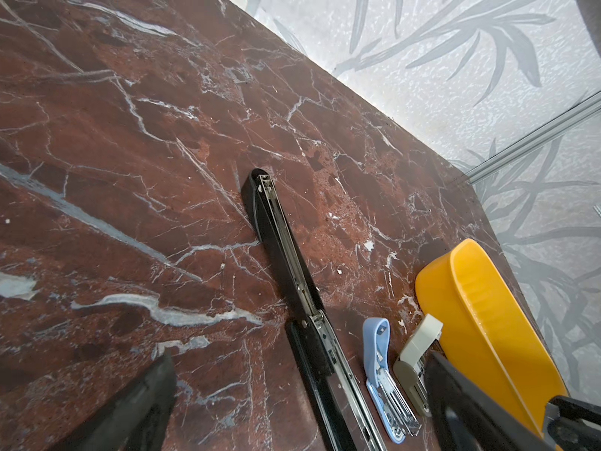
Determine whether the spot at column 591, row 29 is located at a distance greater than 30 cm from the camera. Yes.
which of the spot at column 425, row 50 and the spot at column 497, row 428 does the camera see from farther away The spot at column 425, row 50.
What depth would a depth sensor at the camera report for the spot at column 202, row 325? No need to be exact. 19 cm.
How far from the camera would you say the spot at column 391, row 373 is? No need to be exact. 27 cm.
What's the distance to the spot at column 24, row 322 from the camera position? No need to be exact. 14 cm.
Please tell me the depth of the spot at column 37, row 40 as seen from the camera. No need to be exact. 21 cm.
